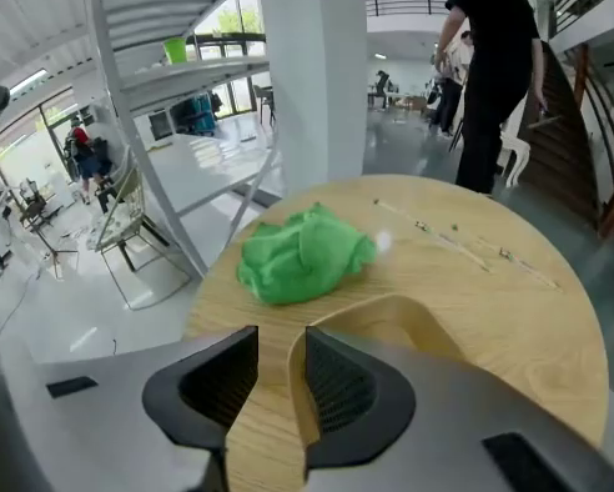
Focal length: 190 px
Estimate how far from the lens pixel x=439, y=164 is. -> 172.6 cm
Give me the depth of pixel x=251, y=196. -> 70.7 cm
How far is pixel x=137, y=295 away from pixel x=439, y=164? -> 294.8 cm
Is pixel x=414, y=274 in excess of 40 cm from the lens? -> no
